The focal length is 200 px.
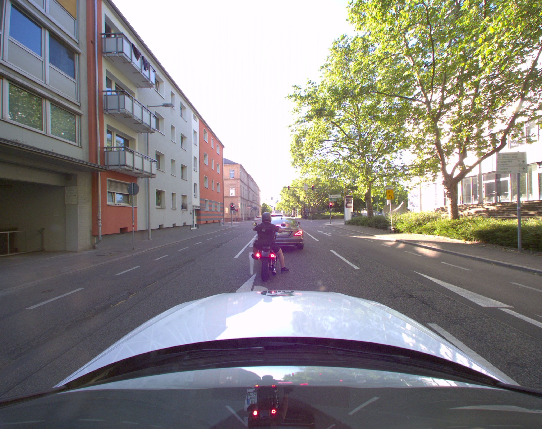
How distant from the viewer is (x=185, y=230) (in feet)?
62.4

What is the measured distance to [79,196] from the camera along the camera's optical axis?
8927 mm

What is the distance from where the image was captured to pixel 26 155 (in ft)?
21.9

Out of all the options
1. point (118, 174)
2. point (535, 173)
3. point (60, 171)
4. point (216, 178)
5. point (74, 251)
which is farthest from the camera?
point (216, 178)

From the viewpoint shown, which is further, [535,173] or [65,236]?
[535,173]

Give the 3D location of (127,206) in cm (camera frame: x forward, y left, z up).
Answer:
(1149, 836, 36)

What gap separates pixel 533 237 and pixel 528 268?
2.80 metres

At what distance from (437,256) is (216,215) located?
2504 centimetres

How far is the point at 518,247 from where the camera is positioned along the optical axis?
23.7ft

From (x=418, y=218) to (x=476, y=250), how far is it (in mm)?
5595

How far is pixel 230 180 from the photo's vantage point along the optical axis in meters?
48.7

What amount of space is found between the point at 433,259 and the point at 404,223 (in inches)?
314

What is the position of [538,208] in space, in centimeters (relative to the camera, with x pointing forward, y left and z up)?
(1292, -1683, 33)

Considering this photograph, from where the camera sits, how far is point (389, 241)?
36.5ft

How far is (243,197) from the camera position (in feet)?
178

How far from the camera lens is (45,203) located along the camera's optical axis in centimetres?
908

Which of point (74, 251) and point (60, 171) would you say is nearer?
point (60, 171)

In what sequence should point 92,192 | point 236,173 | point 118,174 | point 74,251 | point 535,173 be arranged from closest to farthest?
point 74,251
point 92,192
point 118,174
point 535,173
point 236,173

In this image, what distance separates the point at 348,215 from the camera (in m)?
31.9

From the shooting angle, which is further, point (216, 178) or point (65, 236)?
point (216, 178)

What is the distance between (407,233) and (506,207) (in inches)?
333

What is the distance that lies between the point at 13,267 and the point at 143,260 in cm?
349

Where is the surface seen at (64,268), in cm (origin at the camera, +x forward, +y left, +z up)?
(646, 672, -173)
